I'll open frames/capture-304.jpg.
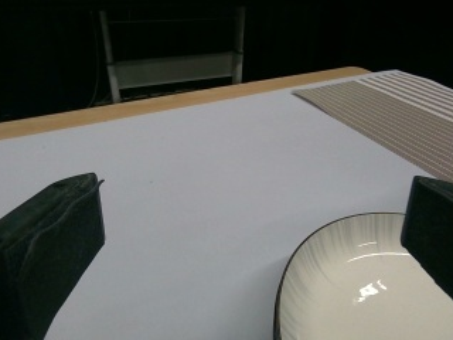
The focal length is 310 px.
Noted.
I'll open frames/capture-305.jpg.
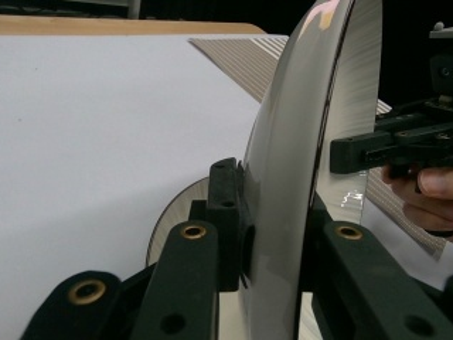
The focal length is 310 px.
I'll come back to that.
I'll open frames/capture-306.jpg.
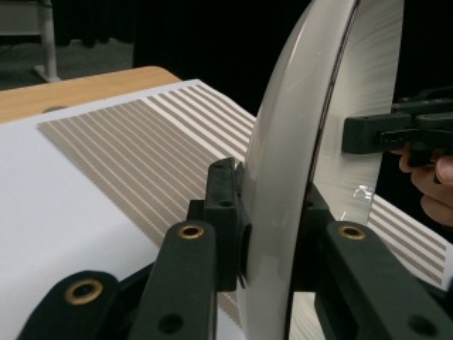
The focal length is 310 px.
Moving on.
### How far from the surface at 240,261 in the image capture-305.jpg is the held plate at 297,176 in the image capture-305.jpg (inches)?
Somewhere around 1.1 inches.

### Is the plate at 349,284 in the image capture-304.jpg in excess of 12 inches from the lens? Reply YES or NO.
NO

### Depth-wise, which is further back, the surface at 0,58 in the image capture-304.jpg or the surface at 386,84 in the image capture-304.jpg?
The surface at 0,58 in the image capture-304.jpg is further.

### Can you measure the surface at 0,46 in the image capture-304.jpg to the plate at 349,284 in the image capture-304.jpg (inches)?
approx 66.5 inches

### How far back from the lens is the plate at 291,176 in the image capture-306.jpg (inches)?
Somewhere near 2.8 inches.

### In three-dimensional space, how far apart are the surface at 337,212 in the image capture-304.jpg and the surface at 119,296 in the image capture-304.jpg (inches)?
About 7.8 inches.

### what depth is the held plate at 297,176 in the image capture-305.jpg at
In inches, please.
Depth: 2.8 inches.

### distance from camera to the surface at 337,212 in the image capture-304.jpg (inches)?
It's about 11.3 inches away.

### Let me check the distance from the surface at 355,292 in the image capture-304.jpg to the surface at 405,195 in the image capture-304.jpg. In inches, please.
5.9 inches or so.

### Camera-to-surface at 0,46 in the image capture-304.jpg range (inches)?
I'd say 52.8 inches.

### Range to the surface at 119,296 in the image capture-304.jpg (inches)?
It's about 8.2 inches away.

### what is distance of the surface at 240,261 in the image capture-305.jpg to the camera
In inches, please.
It's roughly 3.2 inches from the lens.

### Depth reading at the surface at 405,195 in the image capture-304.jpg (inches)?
It's 12.2 inches away.

